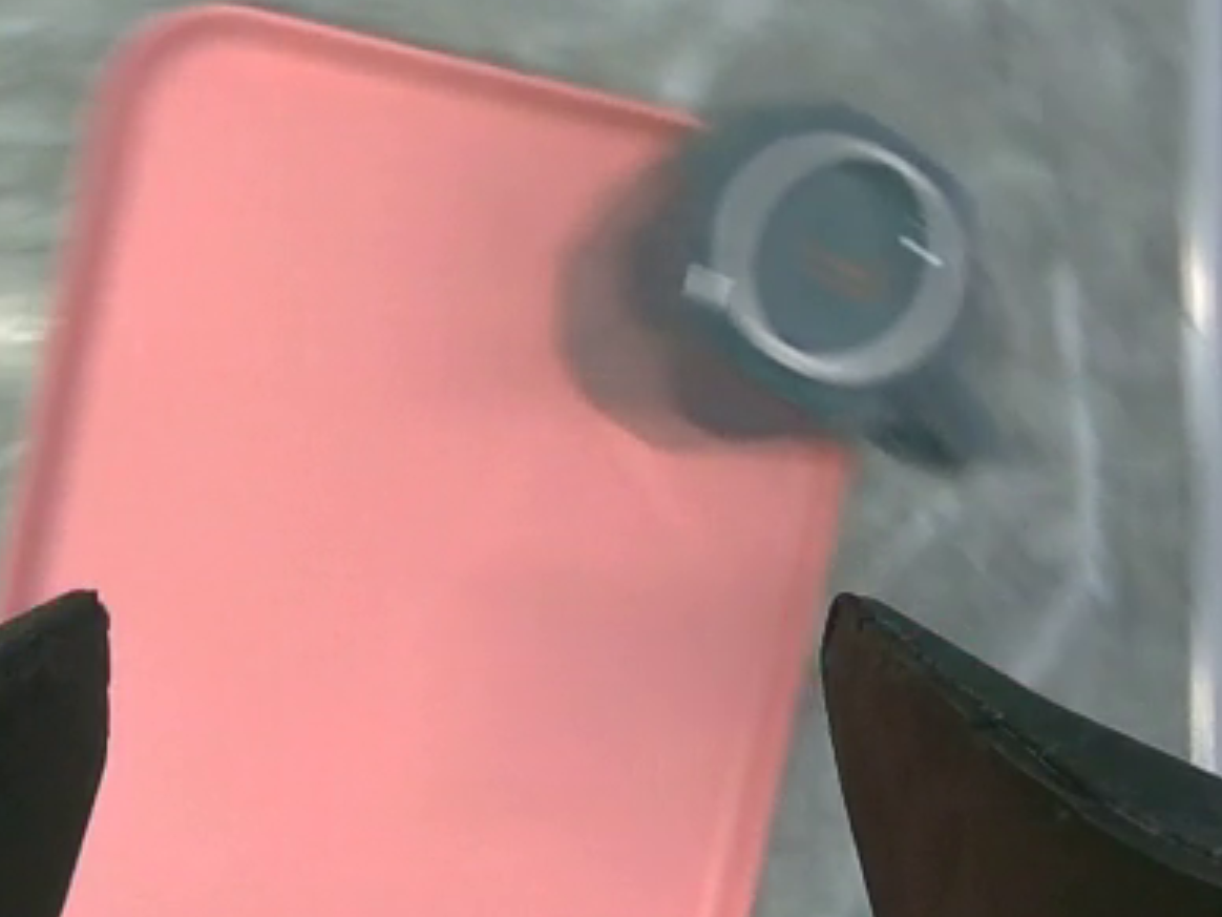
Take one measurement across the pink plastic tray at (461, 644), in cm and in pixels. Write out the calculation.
True span ≈ 22.5 cm
Opposite edges: (14, 543), (798, 700)
Span in pixels = √((798 − 14)² + (700 − 543)²) = 800 px
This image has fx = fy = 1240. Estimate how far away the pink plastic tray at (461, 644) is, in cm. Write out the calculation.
Depth = focal length × true span / span in pixels = 1240 × 22.5 / 800 = 34.9 cm
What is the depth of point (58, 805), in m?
0.130
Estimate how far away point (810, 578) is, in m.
0.361
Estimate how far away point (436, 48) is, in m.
0.345
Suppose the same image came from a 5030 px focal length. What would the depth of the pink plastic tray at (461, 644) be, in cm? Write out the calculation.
Depth = focal length × true span / span in pixels = 5030 × 22.5 / 800 = 141.5 cm
